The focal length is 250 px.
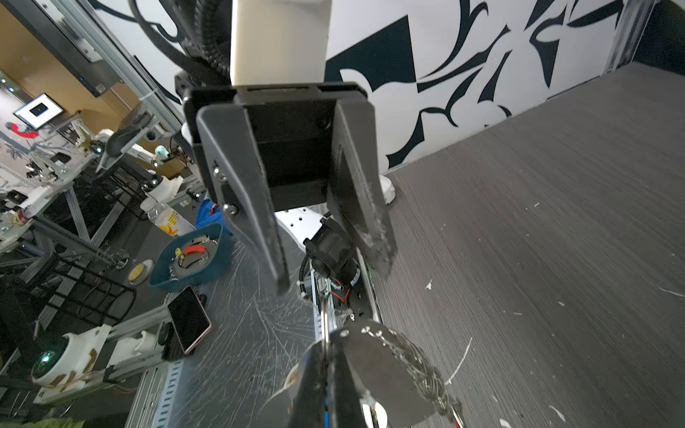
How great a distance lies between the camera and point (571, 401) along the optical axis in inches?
12.50

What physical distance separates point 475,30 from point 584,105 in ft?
0.941

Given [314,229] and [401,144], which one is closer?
[314,229]

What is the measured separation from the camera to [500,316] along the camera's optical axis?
394 millimetres

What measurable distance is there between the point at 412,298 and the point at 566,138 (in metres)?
0.458

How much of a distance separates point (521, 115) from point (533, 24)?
0.178 meters

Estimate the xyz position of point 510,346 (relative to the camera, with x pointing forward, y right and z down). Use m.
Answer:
(0.368, 0.239, 0.177)

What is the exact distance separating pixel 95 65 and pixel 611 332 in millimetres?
975

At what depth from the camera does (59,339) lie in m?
0.579

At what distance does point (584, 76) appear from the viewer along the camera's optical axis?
685 millimetres

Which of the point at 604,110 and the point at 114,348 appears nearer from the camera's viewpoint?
the point at 604,110

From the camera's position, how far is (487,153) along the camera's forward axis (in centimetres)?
59.9

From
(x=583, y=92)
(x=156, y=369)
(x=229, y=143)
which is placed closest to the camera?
(x=229, y=143)

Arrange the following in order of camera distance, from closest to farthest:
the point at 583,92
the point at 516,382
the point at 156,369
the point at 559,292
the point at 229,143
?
the point at 229,143 → the point at 516,382 → the point at 559,292 → the point at 156,369 → the point at 583,92

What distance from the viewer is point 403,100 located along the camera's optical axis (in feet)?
2.085

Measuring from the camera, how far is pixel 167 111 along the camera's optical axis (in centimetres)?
52.4

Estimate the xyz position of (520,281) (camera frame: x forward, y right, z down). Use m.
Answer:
(0.415, 0.282, 0.101)

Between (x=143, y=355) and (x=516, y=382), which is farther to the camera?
(x=143, y=355)

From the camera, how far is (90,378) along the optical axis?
1.849 feet

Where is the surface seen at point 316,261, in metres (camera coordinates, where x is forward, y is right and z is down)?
(0.420, -0.048, 0.077)

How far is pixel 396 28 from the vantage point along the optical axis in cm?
53.0

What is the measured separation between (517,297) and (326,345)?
42.6 cm

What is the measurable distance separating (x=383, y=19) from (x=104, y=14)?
52.4 centimetres
